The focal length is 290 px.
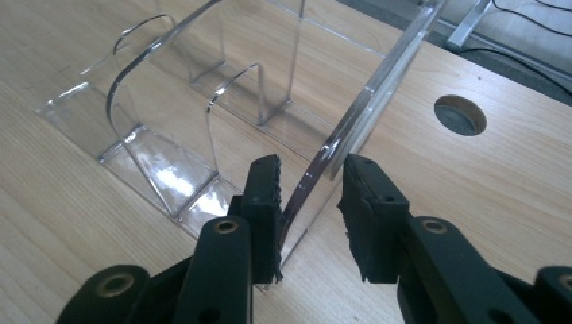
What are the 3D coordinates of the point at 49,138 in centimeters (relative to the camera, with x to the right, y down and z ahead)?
(-18.8, -1.8, 23.2)

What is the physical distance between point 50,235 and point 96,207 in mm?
31

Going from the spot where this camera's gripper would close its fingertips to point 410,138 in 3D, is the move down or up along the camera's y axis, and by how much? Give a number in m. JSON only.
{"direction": "up", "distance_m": 0.027}

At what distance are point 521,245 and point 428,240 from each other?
212 mm

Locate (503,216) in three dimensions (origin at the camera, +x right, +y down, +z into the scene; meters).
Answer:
(0.170, 0.043, 0.226)

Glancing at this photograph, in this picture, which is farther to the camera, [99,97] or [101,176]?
[99,97]

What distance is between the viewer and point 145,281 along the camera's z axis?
57 millimetres

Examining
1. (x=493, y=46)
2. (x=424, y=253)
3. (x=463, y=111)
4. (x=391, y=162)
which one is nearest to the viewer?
(x=424, y=253)

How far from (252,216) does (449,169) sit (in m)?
0.225

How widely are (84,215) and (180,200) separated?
0.065m

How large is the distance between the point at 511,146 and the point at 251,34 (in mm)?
275

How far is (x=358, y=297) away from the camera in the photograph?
0.189 metres

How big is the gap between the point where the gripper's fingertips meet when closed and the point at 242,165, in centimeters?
12.8

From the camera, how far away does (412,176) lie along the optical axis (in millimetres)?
239

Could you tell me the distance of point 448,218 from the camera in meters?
0.222

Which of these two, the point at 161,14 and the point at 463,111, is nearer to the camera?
the point at 463,111

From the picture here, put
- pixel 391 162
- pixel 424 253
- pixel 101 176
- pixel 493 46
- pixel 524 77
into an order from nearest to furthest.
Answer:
pixel 424 253 < pixel 101 176 < pixel 391 162 < pixel 524 77 < pixel 493 46

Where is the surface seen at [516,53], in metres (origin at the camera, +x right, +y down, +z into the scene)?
(1.088, -0.510, 1.372)

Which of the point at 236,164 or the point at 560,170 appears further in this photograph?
the point at 560,170

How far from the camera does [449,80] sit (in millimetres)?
302

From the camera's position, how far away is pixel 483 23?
1475 mm

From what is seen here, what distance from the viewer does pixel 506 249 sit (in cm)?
21.3

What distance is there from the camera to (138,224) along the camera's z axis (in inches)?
7.97

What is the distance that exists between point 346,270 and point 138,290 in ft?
0.543

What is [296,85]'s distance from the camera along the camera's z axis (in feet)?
0.923

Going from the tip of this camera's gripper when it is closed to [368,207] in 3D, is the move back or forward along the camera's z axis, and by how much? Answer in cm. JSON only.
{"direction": "back", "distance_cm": 3.5}

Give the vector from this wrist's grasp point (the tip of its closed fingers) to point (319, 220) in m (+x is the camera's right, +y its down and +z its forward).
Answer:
(0.016, 0.037, 0.101)
